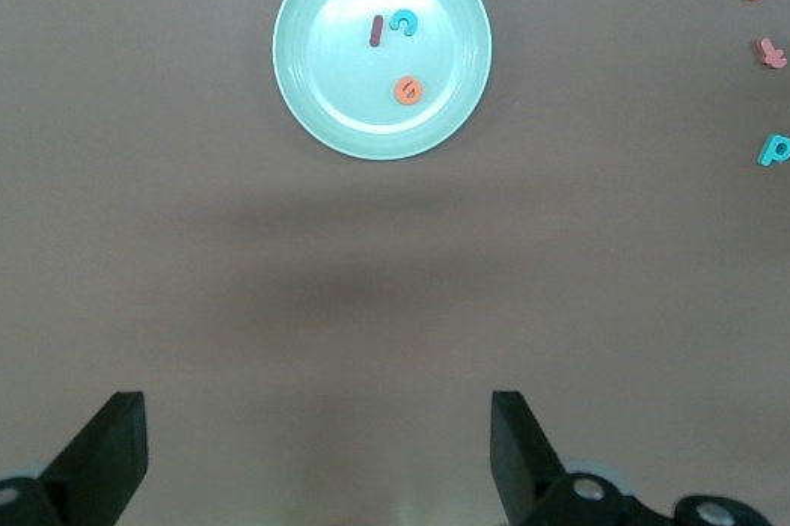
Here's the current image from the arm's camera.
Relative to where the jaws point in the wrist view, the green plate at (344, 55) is 14.7 centimeters up.
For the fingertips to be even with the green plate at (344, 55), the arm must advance 39.4 centimeters.
